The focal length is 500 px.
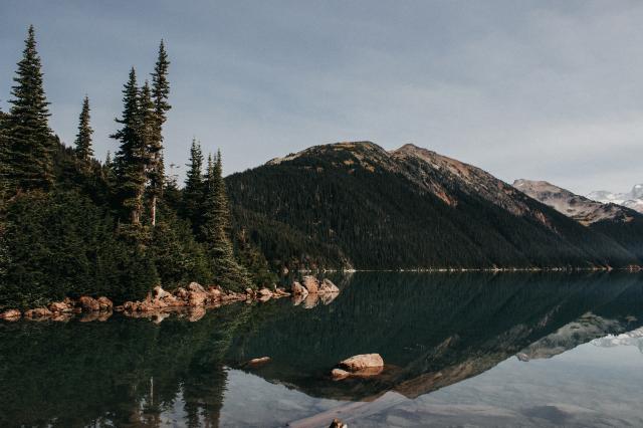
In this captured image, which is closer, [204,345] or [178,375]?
[178,375]

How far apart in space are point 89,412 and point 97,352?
14804mm

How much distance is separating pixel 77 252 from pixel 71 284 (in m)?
3.85

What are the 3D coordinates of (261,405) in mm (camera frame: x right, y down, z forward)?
(-2775, 8885, 23109)

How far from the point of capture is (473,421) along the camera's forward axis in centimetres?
2192

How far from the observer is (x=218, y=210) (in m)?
79.0

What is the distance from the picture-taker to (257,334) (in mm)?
45938

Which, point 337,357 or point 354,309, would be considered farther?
point 354,309

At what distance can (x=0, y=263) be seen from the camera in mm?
46938

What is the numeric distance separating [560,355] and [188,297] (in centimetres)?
4557

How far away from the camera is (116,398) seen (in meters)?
23.0

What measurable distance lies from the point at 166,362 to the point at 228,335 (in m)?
12.3

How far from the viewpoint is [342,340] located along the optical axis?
149 feet

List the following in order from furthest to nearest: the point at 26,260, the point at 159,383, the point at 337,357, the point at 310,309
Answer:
the point at 310,309 > the point at 26,260 > the point at 337,357 > the point at 159,383

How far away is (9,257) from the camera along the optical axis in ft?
156

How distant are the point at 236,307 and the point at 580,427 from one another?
5079cm

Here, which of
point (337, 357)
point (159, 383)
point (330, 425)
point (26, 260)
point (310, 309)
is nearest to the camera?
point (330, 425)

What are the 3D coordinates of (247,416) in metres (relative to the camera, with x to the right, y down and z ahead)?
(-3.15, 8.63, 21.22)

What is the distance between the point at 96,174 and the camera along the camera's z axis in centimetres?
7044

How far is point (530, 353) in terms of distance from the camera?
4197 cm

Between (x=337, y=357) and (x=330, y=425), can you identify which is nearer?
(x=330, y=425)

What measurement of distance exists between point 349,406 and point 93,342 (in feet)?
76.8

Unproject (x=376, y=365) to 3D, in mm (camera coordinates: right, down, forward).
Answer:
(3571, 9862, 32469)
